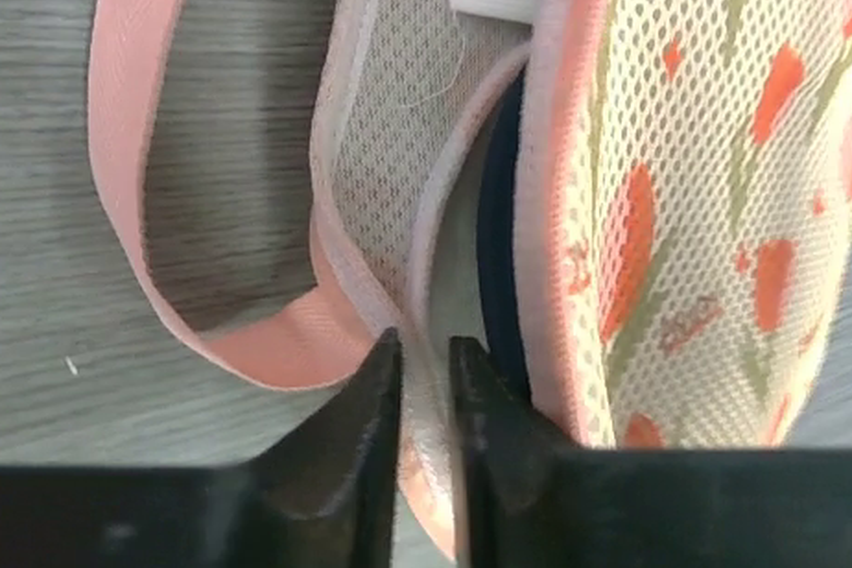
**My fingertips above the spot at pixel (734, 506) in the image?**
Yes.

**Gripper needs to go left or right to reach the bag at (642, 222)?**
Right.

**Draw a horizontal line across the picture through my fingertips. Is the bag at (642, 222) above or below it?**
In the picture, the bag at (642, 222) is above the fingertips.

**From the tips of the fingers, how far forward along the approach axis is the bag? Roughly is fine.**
Approximately 1 centimeter.

